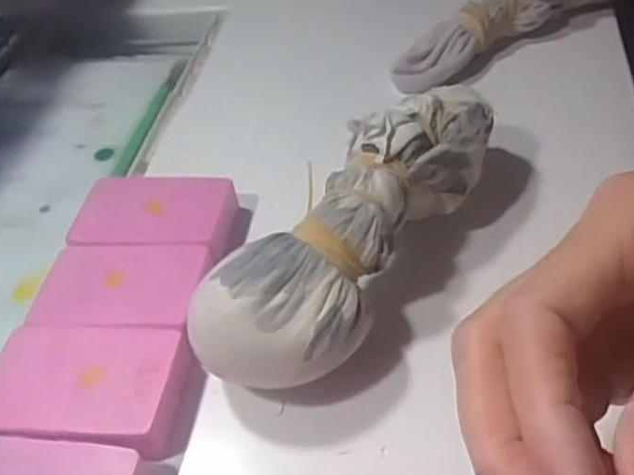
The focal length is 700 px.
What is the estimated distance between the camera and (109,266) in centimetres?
29.8

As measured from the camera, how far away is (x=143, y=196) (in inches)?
12.84

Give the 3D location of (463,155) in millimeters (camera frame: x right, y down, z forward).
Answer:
(60, -34, 286)

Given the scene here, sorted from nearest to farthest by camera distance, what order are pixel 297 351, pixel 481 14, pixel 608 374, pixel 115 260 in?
pixel 608 374, pixel 297 351, pixel 115 260, pixel 481 14

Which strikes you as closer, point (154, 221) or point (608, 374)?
point (608, 374)

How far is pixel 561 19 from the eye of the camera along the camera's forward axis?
1.346 feet

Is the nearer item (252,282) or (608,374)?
(608,374)

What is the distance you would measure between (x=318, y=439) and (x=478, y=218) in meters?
0.128

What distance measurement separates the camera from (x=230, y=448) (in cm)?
24.8

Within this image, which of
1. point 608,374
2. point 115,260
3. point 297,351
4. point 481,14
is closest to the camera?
point 608,374

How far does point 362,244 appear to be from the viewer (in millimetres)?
256

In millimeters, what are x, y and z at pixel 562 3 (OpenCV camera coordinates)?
(143, -137, 402)

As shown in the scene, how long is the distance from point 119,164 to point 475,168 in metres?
0.187

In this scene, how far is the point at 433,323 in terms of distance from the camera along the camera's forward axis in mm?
276

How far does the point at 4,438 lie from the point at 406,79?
0.263 metres

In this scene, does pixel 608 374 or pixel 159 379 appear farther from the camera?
pixel 159 379

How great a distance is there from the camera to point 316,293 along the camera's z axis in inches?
9.51

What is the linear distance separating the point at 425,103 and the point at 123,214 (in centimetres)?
14.5

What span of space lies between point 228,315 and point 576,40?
29.0 centimetres

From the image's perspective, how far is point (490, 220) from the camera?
31.3 centimetres

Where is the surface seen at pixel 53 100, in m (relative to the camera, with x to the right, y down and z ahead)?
(-0.154, -0.080, 0.414)

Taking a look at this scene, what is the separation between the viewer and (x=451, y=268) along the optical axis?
29.5 centimetres

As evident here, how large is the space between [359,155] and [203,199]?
0.270 feet
